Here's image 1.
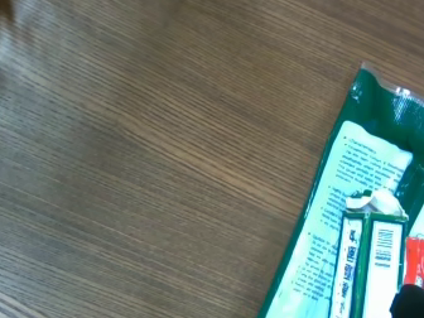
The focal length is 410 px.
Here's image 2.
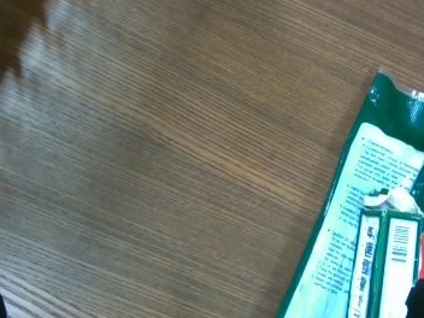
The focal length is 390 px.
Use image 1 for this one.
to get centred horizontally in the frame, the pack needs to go left.
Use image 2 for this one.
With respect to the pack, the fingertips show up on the left side of the frame.
